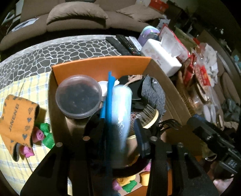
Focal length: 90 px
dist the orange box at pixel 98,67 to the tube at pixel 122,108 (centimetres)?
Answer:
about 10.2 centimetres
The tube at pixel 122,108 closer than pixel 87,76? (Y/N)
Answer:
Y
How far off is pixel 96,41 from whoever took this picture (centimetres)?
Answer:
about 33.8 centimetres
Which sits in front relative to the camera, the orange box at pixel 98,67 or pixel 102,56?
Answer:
the orange box at pixel 98,67
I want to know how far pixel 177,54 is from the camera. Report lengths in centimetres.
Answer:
about 27.9 centimetres
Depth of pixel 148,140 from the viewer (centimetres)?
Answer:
about 7.5 centimetres
